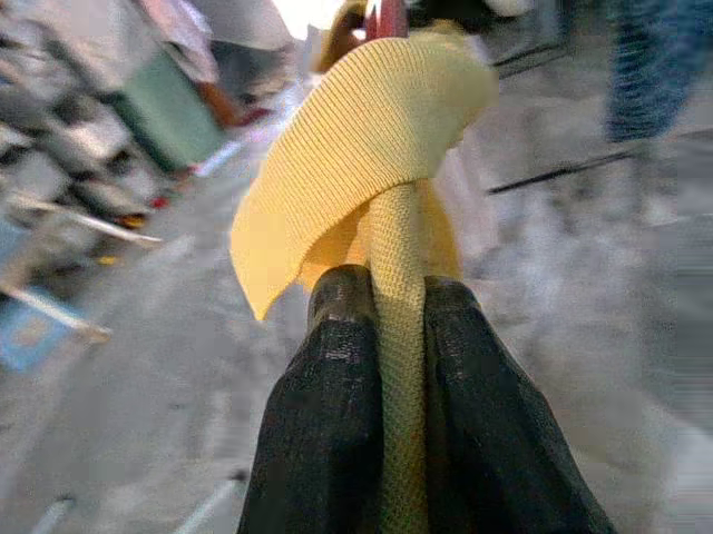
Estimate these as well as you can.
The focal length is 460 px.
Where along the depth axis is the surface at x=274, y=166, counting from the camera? About 10.3 centimetres
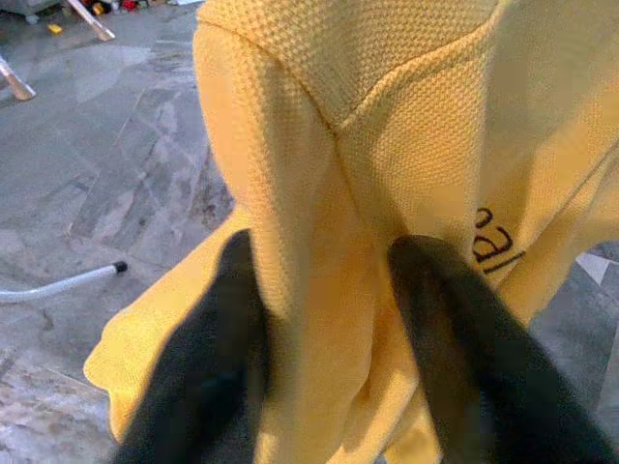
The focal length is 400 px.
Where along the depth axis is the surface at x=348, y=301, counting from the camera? About 9.9 centimetres
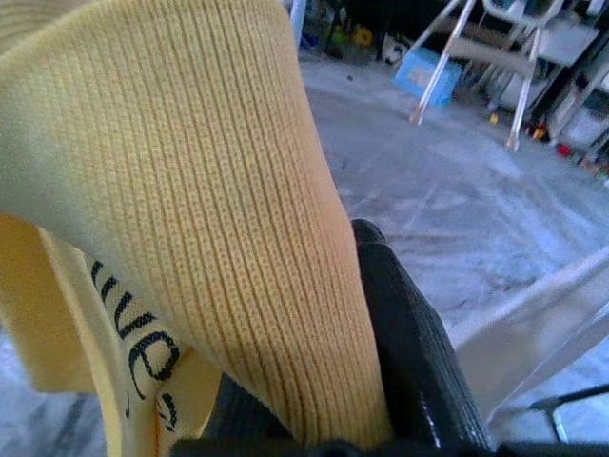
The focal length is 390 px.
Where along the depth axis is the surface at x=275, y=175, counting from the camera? About 5.5 centimetres
